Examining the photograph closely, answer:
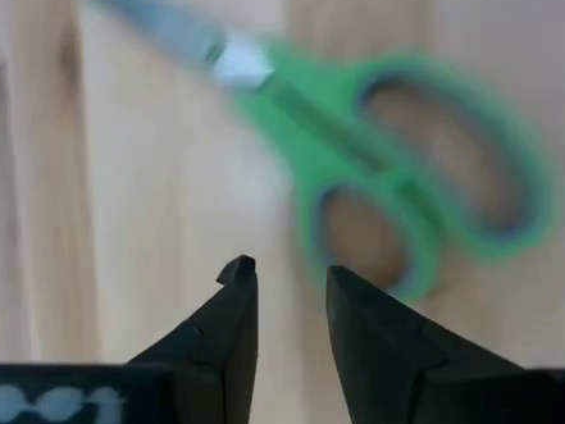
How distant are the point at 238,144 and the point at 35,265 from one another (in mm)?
118

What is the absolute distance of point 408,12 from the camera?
12.8cm

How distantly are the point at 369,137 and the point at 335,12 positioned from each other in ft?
0.137

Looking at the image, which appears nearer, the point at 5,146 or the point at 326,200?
the point at 326,200

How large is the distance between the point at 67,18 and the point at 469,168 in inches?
6.43

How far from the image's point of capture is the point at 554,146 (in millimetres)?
122

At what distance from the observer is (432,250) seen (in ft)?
0.441

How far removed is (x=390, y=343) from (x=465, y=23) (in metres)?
0.101

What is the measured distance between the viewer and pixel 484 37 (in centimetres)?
12.3

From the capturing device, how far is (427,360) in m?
0.062

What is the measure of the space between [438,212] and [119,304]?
0.132 meters

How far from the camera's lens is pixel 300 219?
146 mm

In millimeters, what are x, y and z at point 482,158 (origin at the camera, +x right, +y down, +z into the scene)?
(59, -16, 127)

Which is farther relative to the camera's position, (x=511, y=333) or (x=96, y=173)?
(x=96, y=173)

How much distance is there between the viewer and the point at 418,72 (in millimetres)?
129

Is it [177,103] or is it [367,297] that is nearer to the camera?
[367,297]

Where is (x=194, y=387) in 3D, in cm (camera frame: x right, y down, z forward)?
(-0.9, 1.7, 4.0)

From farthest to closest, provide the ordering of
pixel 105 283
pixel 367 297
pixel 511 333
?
pixel 105 283, pixel 511 333, pixel 367 297

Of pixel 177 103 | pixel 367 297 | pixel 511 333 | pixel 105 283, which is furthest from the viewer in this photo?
pixel 105 283

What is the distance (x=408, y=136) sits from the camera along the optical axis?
132 mm

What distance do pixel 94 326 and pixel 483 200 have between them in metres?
0.163

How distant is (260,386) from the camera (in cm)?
15.9

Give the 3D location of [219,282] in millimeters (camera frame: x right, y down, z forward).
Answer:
(-24, 27, 158)
